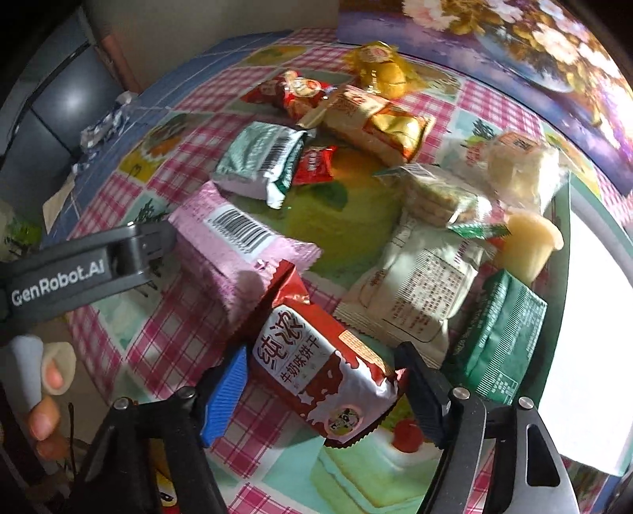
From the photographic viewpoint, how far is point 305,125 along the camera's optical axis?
16.2cm

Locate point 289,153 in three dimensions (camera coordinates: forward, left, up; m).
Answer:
(0.150, 0.022, 0.086)

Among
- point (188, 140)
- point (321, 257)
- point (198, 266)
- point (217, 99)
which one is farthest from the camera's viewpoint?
point (217, 99)

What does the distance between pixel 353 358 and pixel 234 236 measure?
0.274 ft

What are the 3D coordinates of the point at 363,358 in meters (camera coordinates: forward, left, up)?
(0.087, -0.016, -0.030)

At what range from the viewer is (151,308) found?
0.149m

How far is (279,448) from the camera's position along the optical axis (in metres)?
0.110

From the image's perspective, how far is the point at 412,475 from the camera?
0.098 metres

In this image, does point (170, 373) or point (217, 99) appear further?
point (217, 99)

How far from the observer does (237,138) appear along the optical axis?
158 millimetres

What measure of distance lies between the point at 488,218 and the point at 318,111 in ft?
0.476

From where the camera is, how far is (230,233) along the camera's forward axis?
12.0cm

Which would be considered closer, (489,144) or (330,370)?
(330,370)

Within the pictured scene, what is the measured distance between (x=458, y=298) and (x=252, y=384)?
0.123 metres

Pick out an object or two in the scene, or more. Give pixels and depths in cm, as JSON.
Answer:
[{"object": "red-and-white biscuit packet", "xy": [323, 370], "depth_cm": 8.7}]

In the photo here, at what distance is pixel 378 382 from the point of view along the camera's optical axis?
81 millimetres

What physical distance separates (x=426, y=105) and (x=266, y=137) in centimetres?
17.7

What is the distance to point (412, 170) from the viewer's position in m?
0.127
